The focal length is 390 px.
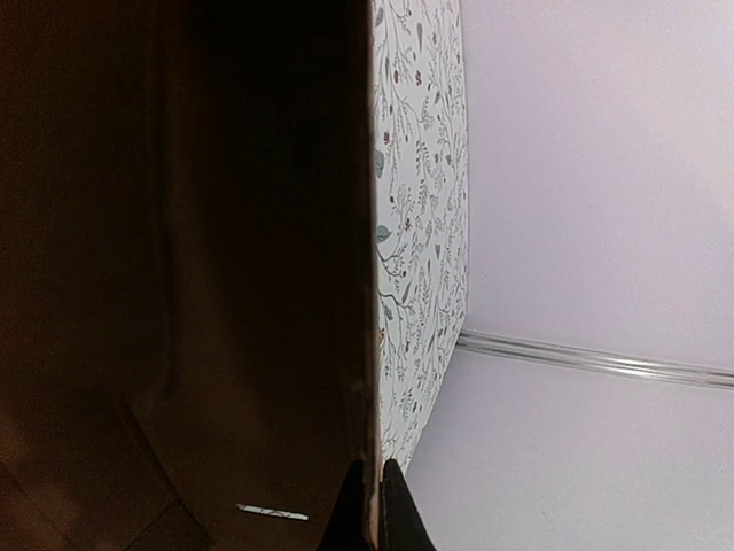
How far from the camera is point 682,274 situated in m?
0.54

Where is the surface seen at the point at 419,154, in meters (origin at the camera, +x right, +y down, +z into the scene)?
(0.050, -0.116, 0.370)

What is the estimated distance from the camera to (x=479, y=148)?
588 mm

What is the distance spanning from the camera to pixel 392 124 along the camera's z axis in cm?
30.0

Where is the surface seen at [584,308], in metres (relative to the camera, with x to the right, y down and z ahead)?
(0.410, 0.067, 0.666)

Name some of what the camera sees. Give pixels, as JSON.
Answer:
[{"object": "paper box", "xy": [231, 286]}]

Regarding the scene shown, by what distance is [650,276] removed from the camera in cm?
57.0

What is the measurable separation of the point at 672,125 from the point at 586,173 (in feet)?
0.54

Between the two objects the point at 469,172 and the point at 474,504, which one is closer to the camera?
the point at 474,504

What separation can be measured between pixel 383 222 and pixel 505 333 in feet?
1.85

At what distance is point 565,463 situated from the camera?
542 mm

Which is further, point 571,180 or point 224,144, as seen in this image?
point 571,180

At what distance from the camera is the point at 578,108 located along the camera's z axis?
19.10 inches

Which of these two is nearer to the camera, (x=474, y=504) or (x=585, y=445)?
(x=474, y=504)

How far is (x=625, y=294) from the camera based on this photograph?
24.02 inches

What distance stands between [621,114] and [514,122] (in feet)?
0.55

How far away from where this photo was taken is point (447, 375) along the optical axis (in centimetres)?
74.6

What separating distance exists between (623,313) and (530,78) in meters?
0.46
